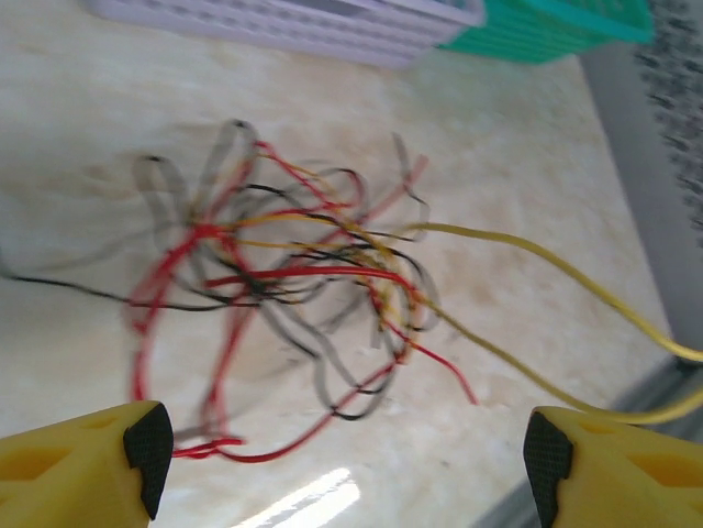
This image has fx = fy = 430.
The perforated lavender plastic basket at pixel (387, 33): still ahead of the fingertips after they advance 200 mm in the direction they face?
Yep.
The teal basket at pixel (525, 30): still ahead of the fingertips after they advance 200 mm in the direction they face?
Yep.
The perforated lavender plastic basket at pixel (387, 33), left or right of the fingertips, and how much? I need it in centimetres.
Right: 2.8 cm.
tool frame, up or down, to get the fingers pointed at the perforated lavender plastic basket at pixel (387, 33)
Up.
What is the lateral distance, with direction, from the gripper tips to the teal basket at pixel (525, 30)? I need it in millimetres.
Right: 155 mm.
